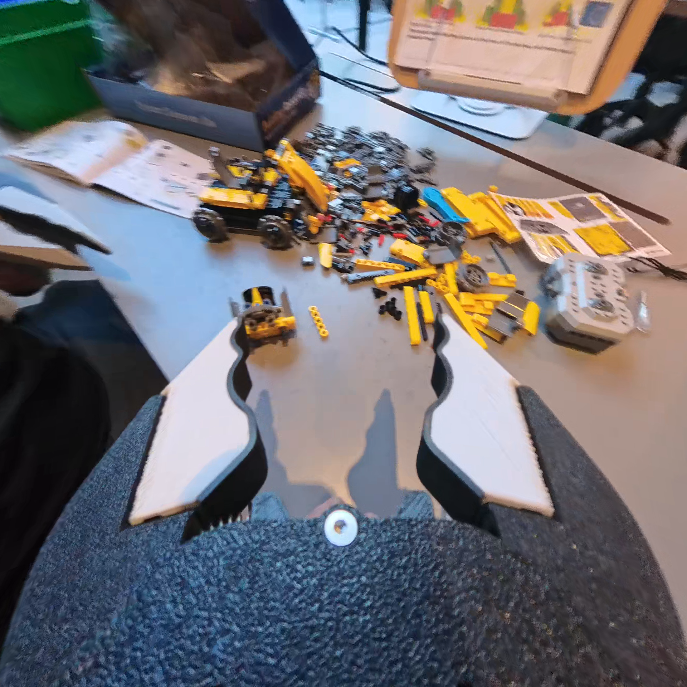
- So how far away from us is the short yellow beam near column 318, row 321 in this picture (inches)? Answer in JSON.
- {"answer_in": 11.6}
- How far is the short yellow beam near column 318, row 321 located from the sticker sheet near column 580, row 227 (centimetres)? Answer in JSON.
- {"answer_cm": 36.8}
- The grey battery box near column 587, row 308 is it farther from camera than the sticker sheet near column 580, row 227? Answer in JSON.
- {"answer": false}
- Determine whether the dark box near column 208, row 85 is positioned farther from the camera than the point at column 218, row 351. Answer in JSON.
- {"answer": true}
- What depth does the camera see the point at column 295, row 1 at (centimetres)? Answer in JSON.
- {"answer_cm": 351.9}
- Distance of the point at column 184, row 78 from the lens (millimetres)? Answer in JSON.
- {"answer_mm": 444}
